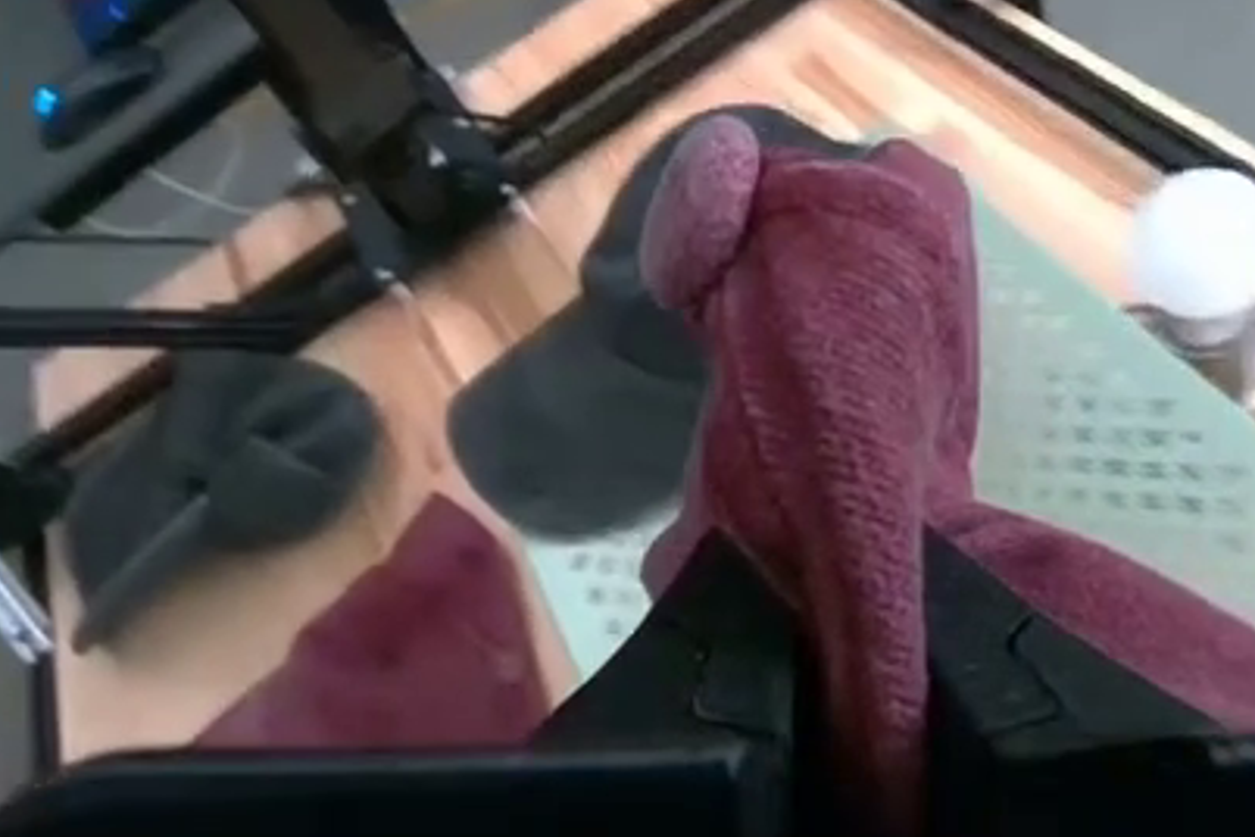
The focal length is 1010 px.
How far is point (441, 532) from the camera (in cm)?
55.4
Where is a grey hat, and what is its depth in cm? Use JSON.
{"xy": [226, 476], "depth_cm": 58.1}
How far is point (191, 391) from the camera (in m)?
0.69
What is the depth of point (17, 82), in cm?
103.4
